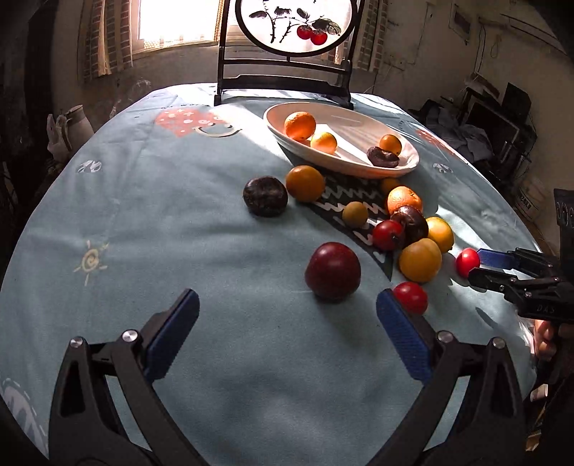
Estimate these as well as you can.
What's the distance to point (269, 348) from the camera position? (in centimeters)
12.5 cm
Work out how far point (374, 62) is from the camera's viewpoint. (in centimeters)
84.2 cm
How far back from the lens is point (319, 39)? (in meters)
0.406 m
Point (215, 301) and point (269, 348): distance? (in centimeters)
5.0 cm
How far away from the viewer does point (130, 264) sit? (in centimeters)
14.7 cm
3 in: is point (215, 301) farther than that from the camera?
yep
